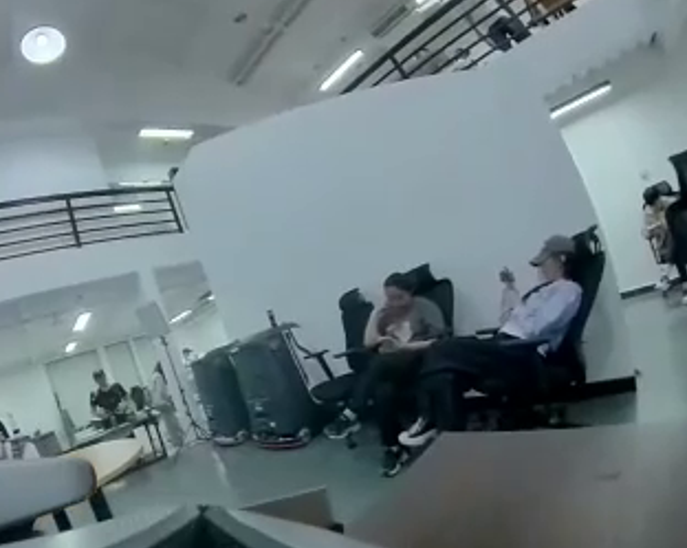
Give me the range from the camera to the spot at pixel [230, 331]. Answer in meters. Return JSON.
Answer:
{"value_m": 4.05}
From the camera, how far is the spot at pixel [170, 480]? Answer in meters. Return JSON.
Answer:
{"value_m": 2.45}
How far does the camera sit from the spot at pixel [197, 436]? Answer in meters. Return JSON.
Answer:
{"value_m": 3.37}
